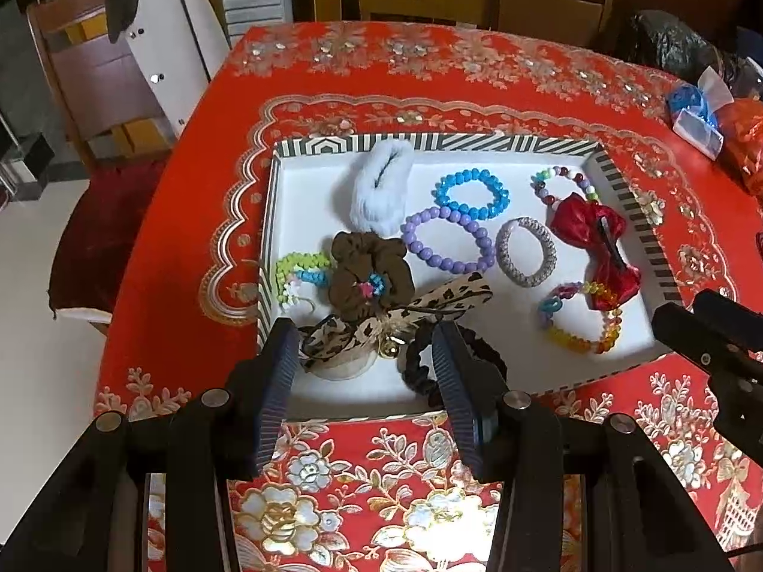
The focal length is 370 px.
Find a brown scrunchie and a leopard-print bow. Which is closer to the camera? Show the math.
Brown scrunchie: pixel (359, 254), depth ≈ 25.3 cm
Leopard-print bow: pixel (339, 349), depth ≈ 21.5 cm
Comparison: 21.5 < 25.3
Answer: leopard-print bow
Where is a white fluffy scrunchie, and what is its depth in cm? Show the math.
Pixel: (383, 179)
Edge pixels: (355, 182), (405, 190)
Size in the image = √((405 - 355)² + (190 - 182)²) = 51 px
Physical size ≈ 3.8 cm
Distance = focal length · physical size / size in the image = 370 · 3.8 / 51 = 27.6 cm
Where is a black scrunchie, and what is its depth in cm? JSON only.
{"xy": [416, 374], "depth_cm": 22.4}
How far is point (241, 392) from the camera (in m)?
0.080
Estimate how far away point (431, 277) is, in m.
0.272
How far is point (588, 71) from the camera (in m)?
0.495
